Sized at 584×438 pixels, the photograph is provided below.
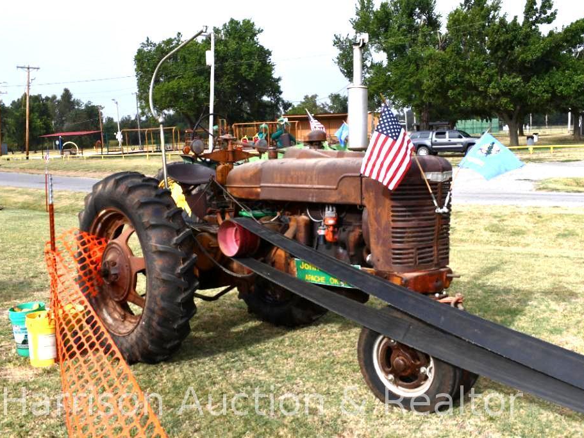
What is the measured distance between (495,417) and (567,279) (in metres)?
4.18

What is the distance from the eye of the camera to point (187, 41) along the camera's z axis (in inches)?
540

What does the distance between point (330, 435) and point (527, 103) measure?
36.5 meters

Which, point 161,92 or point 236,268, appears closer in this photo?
point 236,268

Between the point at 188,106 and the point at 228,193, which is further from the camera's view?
the point at 188,106

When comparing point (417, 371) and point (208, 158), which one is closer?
point (417, 371)

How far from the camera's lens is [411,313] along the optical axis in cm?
348

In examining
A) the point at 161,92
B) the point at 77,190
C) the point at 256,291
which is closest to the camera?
the point at 256,291

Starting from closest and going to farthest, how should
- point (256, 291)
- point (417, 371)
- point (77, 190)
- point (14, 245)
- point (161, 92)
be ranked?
point (417, 371) < point (256, 291) < point (14, 245) < point (77, 190) < point (161, 92)

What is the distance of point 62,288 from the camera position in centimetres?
519

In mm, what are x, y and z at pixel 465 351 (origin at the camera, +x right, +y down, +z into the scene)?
(927, 711, 3334)

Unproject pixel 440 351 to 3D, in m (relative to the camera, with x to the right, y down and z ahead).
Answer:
(0.80, 0.72, 3.38)

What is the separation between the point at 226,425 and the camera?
3.66 m

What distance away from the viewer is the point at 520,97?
1424 inches

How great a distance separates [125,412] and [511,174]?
18929 millimetres

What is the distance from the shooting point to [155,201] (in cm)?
453

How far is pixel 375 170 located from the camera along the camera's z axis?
147 inches

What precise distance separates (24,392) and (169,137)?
63.2 metres

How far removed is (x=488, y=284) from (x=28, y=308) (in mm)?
4882

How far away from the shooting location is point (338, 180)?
13.8 ft

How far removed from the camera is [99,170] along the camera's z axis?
1174 inches

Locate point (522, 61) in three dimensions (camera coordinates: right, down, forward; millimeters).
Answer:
(13276, -9035, 35794)

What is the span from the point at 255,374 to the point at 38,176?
2895 centimetres
